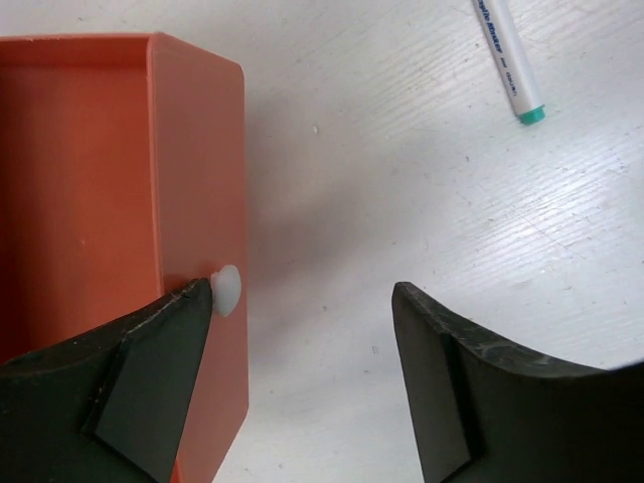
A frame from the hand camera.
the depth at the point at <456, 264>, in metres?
0.241 metres
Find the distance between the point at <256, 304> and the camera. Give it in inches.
11.4 inches
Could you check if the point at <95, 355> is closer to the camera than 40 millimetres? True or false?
False
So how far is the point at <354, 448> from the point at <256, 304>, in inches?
5.3 inches
